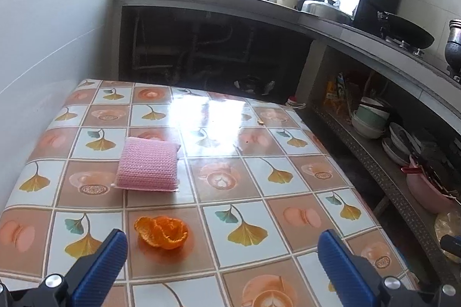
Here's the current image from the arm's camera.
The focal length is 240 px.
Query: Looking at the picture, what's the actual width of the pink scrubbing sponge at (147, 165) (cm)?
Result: Something like 8.4 cm.
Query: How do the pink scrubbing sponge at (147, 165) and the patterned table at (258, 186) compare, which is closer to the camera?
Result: The pink scrubbing sponge, I think.
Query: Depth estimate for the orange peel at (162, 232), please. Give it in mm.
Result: It's roughly 240 mm from the lens.
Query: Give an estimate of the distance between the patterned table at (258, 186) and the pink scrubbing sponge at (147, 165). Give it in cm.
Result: It's about 17.3 cm.
